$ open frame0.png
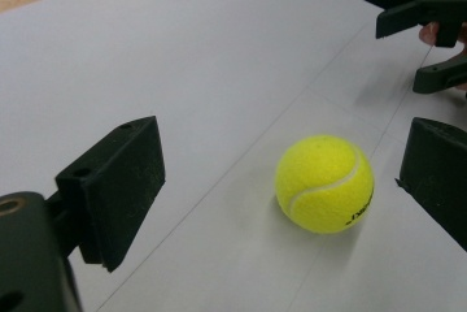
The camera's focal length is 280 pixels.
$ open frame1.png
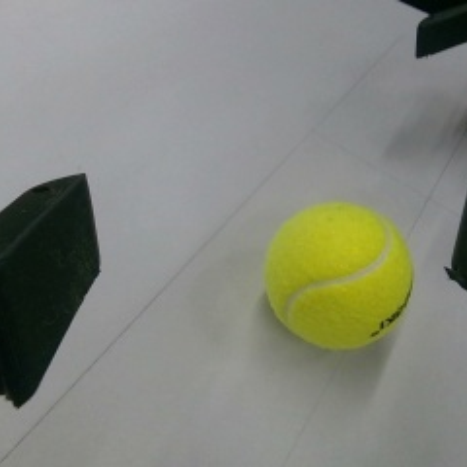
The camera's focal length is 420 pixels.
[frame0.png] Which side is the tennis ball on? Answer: right
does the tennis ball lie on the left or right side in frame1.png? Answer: right
